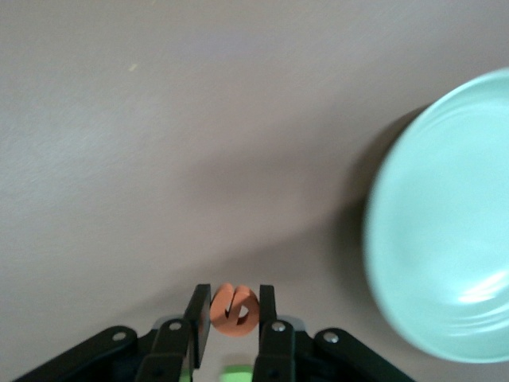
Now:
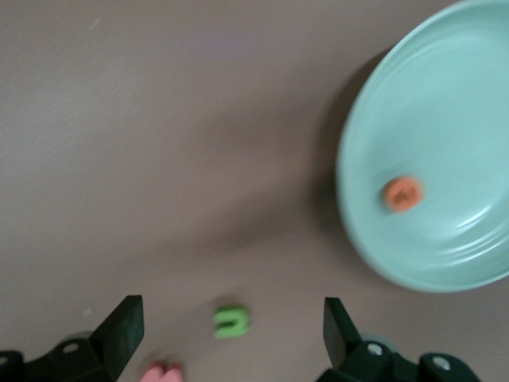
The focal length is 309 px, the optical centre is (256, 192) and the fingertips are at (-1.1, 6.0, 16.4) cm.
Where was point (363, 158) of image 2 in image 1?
[387, 210]
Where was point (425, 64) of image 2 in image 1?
[452, 126]
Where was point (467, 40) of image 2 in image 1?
[493, 108]
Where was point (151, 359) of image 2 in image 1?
out of view
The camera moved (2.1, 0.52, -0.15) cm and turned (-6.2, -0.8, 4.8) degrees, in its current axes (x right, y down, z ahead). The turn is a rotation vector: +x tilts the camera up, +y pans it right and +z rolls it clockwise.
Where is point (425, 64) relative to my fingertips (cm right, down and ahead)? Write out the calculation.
In image 1: (452, 126)
Lens distortion: small
With the camera's turn undone = (452, 126) rotated by (6.2, 0.8, -4.8) degrees = (457, 72)
Shift in x = 457 - 425 = 32 px
Pixels from centre = 457 - 256 = 201 px
Depth = (focal length * move right - pixels from centre * move ahead) / shift = (309 * 2.1 - 201 * (-0.15)) / 32 = (648.9 - (-30.15)) / 32 = 679.05 / 32 = 21.2 cm
Right of the camera: about 11.7 cm
Down from the camera: about -8.9 cm
From the fingertips = (right, down, depth) - fingertips = (11.7, -8.9, 21.2) - (-1.1, 6.0, 16.4) = (12.8, -14.9, 4.8) cm
Between the fingers? no
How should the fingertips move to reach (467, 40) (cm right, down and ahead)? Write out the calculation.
In image 1: (493, 108)
Lens distortion: small
With the camera's turn undone = (493, 108) rotated by (6.2, 0.8, -4.8) degrees = (500, 49)
Shift in x = 500 - 467 = 33 px
Pixels from centre = 500 - 256 = 244 px
Depth = (focal length * move right - pixels from centre * move ahead) / shift = (309 * 2.1 - 244 * (-0.15)) / 33 = (648.9 - (-36.6)) / 33 = 685.5 / 33 = 20.8 cm
Right of the camera: about 14.4 cm
Down from the camera: about -10.3 cm
From the fingertips = (right, down, depth) - fingertips = (14.4, -10.3, 20.8) - (-1.1, 6.0, 16.4) = (15.5, -16.3, 4.4) cm
Between the fingers? no
